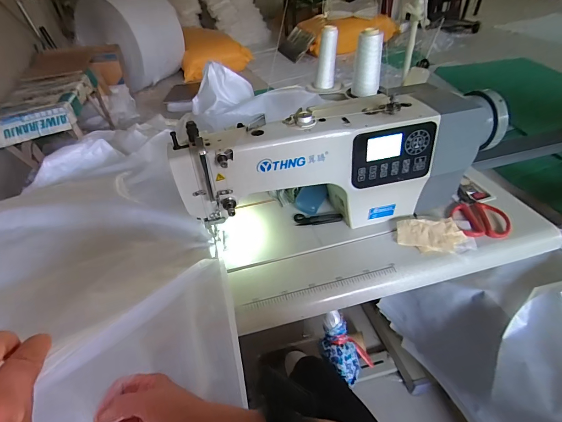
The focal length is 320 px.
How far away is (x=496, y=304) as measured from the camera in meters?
0.794

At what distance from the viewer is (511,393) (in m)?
0.691

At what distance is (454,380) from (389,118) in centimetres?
75.2

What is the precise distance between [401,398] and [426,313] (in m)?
0.398

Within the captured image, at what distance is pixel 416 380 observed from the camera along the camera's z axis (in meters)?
1.111

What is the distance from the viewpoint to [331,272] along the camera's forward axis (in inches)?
23.65

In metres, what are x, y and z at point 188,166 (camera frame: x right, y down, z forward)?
(-0.150, -0.072, 0.510)

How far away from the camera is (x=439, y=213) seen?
70.8 centimetres

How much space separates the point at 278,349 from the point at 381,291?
64.5 centimetres

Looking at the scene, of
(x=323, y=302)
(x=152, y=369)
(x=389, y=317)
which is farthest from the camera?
(x=389, y=317)

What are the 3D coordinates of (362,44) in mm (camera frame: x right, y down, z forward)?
(218, -451, 885)

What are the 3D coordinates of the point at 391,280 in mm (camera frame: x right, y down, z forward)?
(199, 126, 597)

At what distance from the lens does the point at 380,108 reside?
583 millimetres

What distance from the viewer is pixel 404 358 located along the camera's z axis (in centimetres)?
114.9

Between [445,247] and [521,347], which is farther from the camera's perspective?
[521,347]

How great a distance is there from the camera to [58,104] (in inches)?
75.11

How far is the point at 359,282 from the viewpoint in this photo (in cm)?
59.3

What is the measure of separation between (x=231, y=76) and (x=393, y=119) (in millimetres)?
1105

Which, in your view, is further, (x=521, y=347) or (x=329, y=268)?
(x=521, y=347)

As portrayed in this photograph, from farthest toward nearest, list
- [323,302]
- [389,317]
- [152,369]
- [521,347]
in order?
[389,317]
[521,347]
[323,302]
[152,369]

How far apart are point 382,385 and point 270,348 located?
0.436m

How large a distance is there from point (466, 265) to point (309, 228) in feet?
0.994

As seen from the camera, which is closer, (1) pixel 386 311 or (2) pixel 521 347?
(2) pixel 521 347
